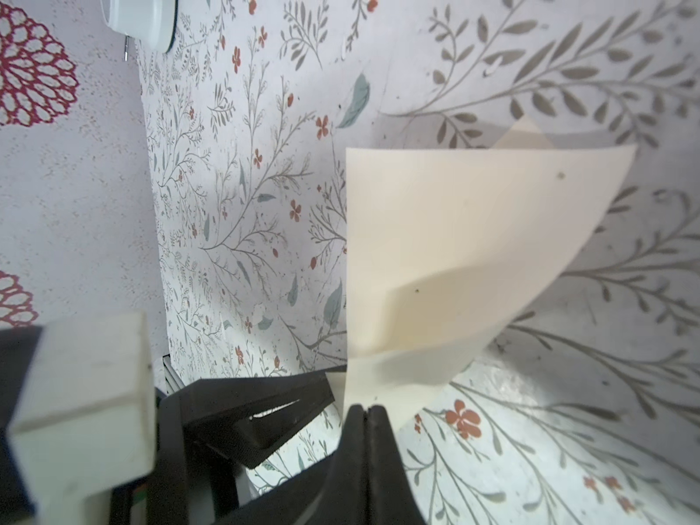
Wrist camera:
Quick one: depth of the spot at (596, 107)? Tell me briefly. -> Around 75 mm.
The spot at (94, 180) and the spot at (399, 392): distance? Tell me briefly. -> 661 mm
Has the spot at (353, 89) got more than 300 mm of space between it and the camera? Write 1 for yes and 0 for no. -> 0
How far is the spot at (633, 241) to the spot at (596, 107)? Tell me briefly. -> 36 mm or so.
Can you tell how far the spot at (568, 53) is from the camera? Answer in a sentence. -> The camera is 79 mm from the spot at (568, 53).
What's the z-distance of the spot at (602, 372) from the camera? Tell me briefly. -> Estimated at 82 mm.
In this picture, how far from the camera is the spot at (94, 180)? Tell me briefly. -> Somewhere near 554 mm.
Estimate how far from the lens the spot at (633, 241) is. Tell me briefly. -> Estimated at 73 mm.
